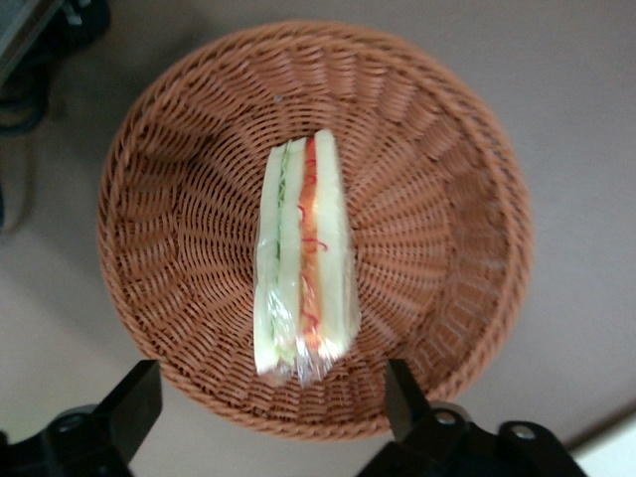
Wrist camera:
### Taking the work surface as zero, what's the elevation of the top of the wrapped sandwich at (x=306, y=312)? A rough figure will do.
132 mm

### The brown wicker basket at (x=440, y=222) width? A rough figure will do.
286 mm

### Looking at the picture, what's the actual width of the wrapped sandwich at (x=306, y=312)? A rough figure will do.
57 mm

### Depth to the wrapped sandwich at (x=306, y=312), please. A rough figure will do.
198 mm

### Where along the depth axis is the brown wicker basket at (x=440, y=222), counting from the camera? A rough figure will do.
281 mm

